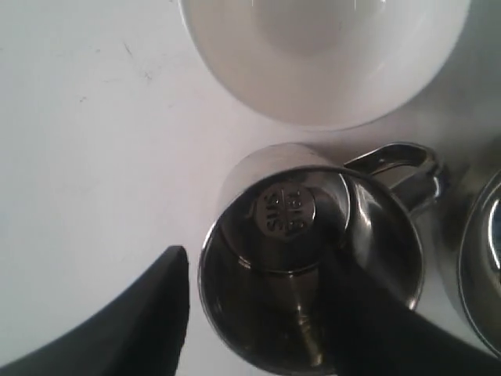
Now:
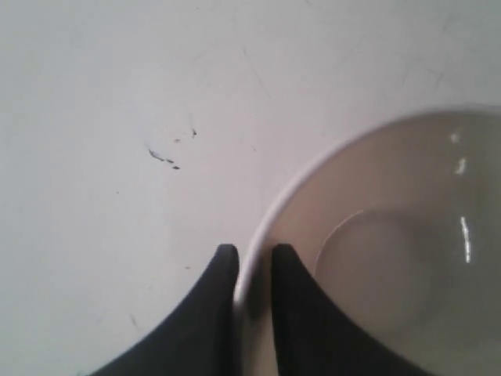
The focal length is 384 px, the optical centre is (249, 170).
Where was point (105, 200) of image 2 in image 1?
out of view
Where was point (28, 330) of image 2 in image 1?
[39, 59]
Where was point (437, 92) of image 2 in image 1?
out of view
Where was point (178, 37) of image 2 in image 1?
out of view
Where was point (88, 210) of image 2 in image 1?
out of view
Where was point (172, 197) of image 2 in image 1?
out of view
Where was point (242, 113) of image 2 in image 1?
out of view
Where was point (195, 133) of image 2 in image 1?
out of view
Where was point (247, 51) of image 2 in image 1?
out of view
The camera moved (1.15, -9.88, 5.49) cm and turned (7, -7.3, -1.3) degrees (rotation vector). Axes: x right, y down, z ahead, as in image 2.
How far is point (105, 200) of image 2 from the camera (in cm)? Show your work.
Match in image 1: out of view, so can't triangulate
Estimated depth ≈ 15.4 cm
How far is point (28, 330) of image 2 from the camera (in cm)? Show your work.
Match in image 1: (39, 59)
Lens distortion: small
Without the rotation = (39, 59) rotated by (-7, 7.3, 1.3) degrees = (105, 109)
Disparity in y = 109 - 330 = -221 px
Pixels from centre = 109 - 170 = -61 px
Depth = (focal length · move down - pixels from centre · move ahead) / disparity = (384 · (-9.88) - (-61) · 5.49) / (-221) = (-3793.92 - (-334.89)) / (-221) = -3459.03 / (-221) = 15.7 cm
